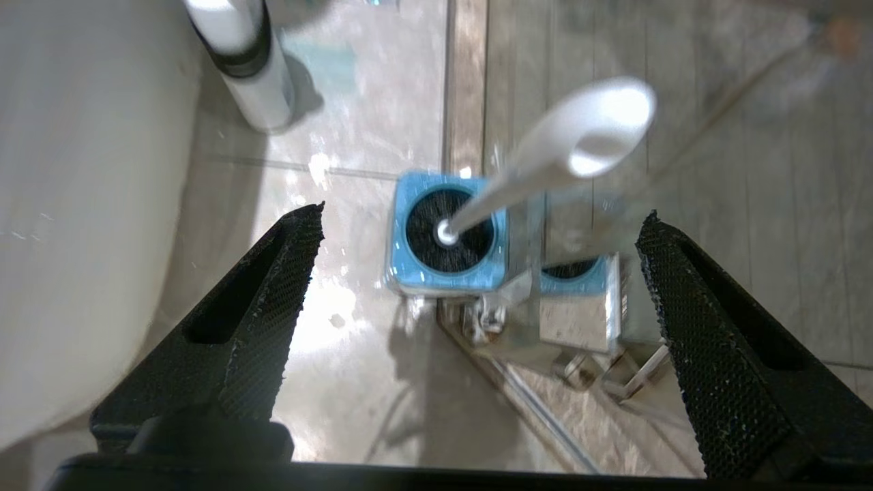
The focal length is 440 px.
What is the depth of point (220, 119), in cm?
52.7
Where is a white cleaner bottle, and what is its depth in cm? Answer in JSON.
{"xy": [232, 21], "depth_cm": 34.0}
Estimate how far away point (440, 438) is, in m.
0.538
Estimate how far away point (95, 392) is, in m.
0.425
